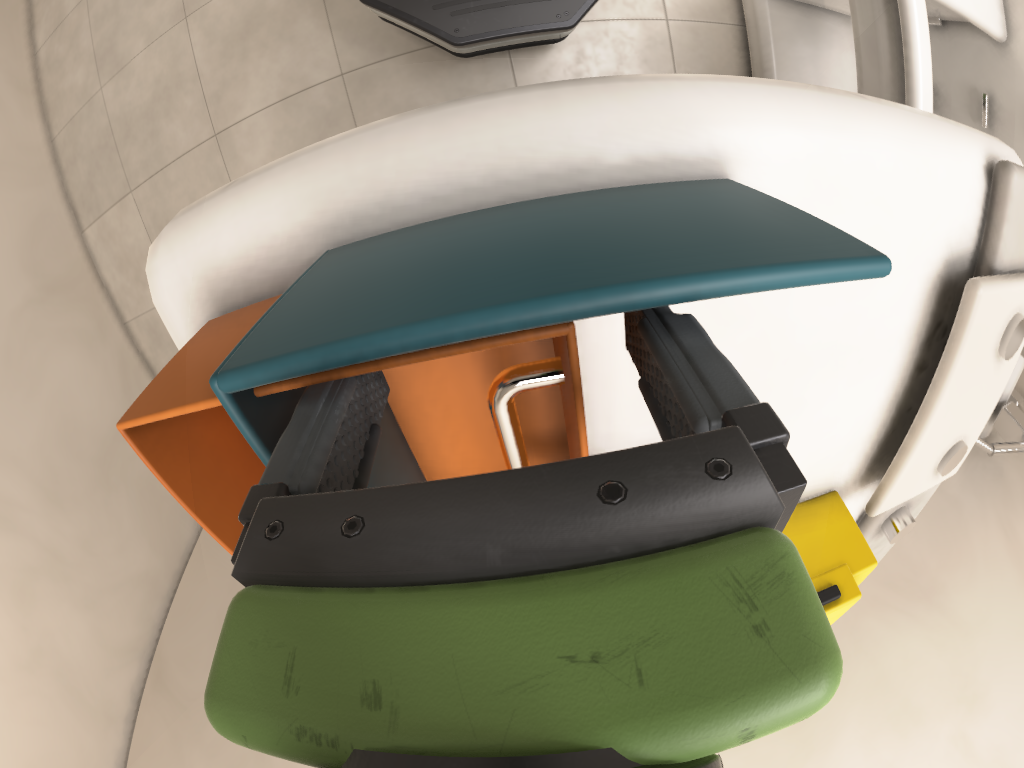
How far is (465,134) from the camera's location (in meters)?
0.178

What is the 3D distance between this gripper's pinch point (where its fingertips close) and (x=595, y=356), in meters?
0.112

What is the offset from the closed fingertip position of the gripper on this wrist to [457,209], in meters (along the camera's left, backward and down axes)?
(0.022, -0.041, -0.070)

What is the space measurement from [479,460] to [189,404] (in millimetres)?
191

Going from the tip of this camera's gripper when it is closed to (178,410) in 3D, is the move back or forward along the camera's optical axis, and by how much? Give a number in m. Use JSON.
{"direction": "back", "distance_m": 0.027}

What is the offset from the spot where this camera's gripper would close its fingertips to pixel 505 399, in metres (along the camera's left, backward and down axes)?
(-0.003, -0.023, 0.024)

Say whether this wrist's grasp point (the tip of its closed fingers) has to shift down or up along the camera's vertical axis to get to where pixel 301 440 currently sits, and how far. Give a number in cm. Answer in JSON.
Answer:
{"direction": "down", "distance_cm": 3.2}

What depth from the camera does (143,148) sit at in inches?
29.15

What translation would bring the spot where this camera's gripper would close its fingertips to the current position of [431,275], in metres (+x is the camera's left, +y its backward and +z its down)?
(0.020, 0.027, -0.017)

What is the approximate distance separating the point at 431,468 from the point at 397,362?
0.180m

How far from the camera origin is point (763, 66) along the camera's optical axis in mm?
675

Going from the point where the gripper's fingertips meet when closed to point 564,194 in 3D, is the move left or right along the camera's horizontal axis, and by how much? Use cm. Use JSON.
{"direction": "right", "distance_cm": 3.1}

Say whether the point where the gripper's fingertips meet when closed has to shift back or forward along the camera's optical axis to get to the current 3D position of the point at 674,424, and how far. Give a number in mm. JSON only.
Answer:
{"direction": "back", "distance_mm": 47}

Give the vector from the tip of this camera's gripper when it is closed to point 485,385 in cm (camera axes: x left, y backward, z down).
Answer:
(1.0, -9.0, 1.8)

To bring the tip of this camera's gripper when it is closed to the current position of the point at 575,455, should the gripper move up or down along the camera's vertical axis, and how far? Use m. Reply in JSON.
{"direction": "down", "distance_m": 0.050}

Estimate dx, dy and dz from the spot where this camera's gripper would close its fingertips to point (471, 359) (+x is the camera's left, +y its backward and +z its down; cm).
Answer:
(1.7, -7.9, 0.3)

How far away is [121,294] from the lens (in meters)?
1.004

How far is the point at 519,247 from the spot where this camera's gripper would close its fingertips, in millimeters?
36

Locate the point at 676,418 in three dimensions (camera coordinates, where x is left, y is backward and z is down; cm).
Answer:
(-4.4, -10.5, 0.9)

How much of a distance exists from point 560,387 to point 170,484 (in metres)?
0.221
